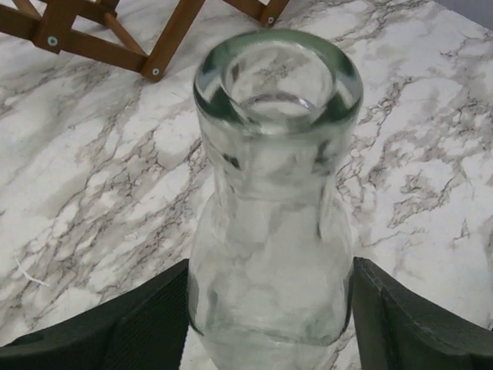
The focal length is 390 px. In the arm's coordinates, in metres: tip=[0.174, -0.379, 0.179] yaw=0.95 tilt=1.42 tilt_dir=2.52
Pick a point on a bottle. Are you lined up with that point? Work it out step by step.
Bottle: at (285, 191)
Where the gripper would land if lowered vertically: (272, 267)
Gap right in the image ≈ 0.003 m
Gap up in the image ≈ -0.004 m
Image right, in the arm's axes = (cos(yaw), sin(yaw)) = (cos(0.95), sin(0.95)) = (0.582, 0.813)
Image up, in the arm's axes = (-sin(yaw), cos(yaw)) = (-0.813, 0.582)
Move = gap right × image right + gap up × image up = 0.003 × (0.582, 0.813) + (-0.004) × (-0.813, 0.582) = (0.005, 0.000) m
New position = tip + move = (0.174, -0.379) + (0.005, 0.000) = (0.179, -0.379) m
Length of the move = √(0.005² + 0.000²) = 0.005 m
Lined up (within 0.02 m)? 0.005 < 0.02, so yes
